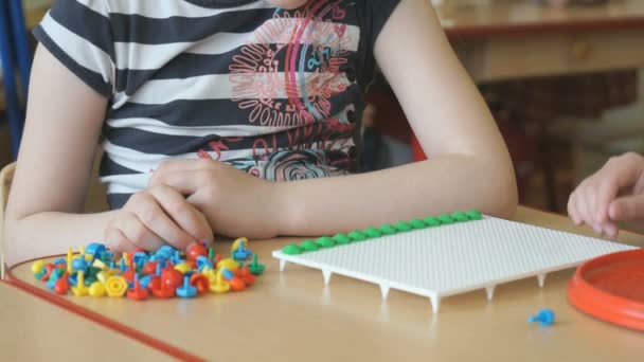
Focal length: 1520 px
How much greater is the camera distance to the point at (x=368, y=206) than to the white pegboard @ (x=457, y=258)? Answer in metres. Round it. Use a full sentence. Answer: Along the optical axis, the point at (x=368, y=206) is offset behind the white pegboard @ (x=457, y=258) by 0.2 metres.
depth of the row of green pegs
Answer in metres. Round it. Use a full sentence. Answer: The row of green pegs is at a depth of 1.2 metres.
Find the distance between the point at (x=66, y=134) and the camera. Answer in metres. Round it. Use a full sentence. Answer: In camera coordinates, the point at (x=66, y=134) has a depth of 1.4 metres.
